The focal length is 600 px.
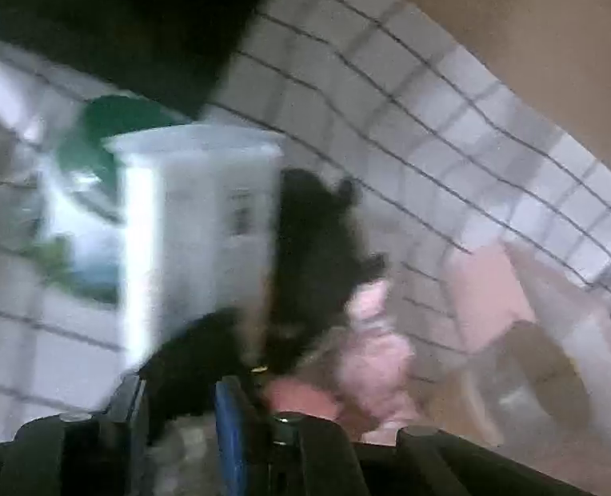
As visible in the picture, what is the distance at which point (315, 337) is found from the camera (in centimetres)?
31.7

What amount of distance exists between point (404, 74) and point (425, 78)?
0.02 m

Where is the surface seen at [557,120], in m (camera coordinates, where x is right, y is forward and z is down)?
(0.220, 0.475, -0.106)

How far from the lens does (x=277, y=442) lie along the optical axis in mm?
100

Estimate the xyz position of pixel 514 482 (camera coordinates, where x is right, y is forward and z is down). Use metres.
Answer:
(0.032, 0.079, 0.033)

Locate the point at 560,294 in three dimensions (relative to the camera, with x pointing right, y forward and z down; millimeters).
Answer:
(239, 522, 42)

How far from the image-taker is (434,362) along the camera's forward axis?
426 mm

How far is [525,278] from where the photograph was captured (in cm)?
49.9

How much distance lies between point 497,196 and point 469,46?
149 millimetres

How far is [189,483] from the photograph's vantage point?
0.639ft

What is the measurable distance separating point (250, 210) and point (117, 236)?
0.06 meters

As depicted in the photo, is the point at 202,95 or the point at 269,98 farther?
the point at 269,98

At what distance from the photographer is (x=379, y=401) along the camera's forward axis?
0.31 meters

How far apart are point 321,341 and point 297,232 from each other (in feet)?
0.19

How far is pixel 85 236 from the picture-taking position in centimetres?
24.0

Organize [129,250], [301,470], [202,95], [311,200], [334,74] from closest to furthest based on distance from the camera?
[301,470] < [129,250] < [202,95] < [311,200] < [334,74]

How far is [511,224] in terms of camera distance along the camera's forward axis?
1.755 ft

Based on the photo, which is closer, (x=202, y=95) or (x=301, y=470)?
(x=301, y=470)

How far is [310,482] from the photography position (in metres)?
0.08

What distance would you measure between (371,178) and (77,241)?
0.25 metres

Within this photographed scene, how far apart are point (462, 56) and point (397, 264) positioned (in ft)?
0.55

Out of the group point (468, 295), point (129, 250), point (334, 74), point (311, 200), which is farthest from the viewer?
point (468, 295)

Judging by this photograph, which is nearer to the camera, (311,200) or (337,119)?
(311,200)
